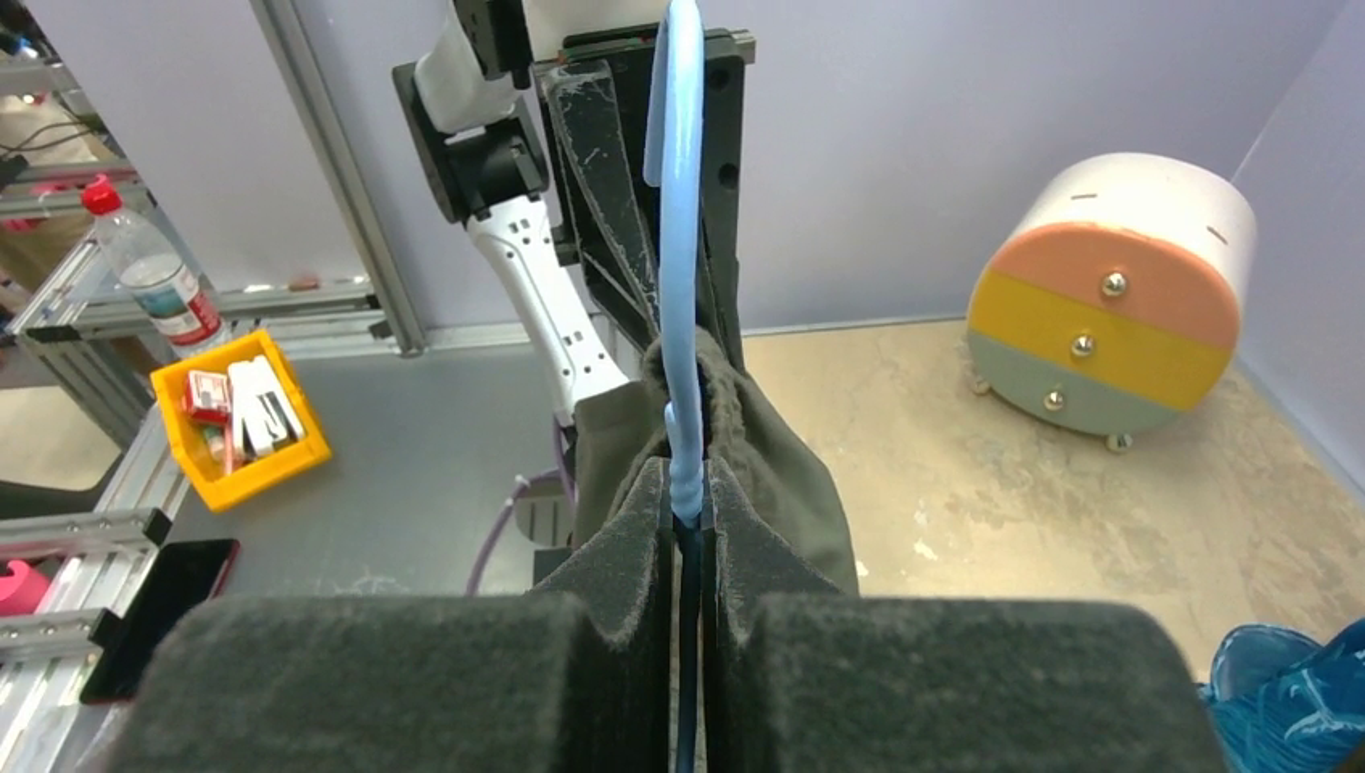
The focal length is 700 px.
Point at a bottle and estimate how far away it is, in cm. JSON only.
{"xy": [139, 253], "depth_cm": 76.5}
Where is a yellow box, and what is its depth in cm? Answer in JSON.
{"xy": [219, 490], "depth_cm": 67.8}
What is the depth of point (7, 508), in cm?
99.6
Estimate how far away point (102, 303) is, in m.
1.011
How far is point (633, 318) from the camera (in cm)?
28.2
